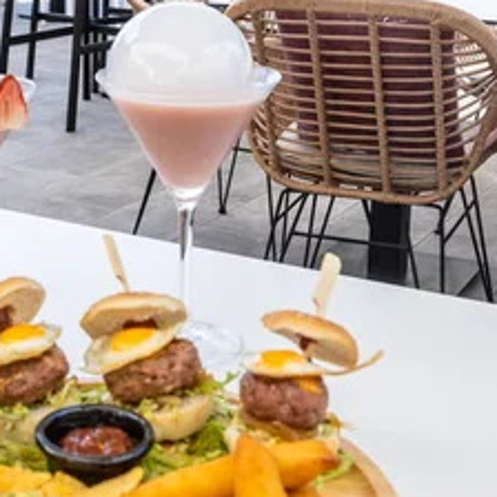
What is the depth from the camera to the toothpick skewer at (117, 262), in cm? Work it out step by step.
Edges: (105, 233), (125, 291)
Actual size parallel to the image plane ≈ 4.6 cm
Size in pixels = √((125 − 105)² + (291 − 233)²) = 61 px
Focal length ≈ 1250 px
Depth = focal length × actual size / size in pixels = 1250 × 4.6 / 61 = 94.3 cm
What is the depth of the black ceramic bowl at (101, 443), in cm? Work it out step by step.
Edges: (36, 443), (154, 443)
Actual size parallel to the image plane ≈ 7.3 cm
Size in pixels = 154 − 36 = 118 px
Depth = focal length × actual size / size in pixels = 1250 × 7.3 / 118 = 77.3 cm
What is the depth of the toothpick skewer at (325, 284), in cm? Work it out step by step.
Edges: (334, 253), (317, 315)
Actual size parallel to the image plane ≈ 4.4 cm
Size in pixels = √((334 − 317)² + (315 − 253)²) = 64 px
Depth = focal length × actual size / size in pixels = 1250 × 4.4 / 64 = 85.9 cm
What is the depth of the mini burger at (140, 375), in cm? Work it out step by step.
Edges: (121, 291), (171, 442)
Actual size parallel to the image plane ≈ 10.9 cm
Size in pixels = √((171 − 121)² + (442 − 291)²) = 159 px
Depth = focal length × actual size / size in pixels = 1250 × 10.9 / 159 = 85.7 cm
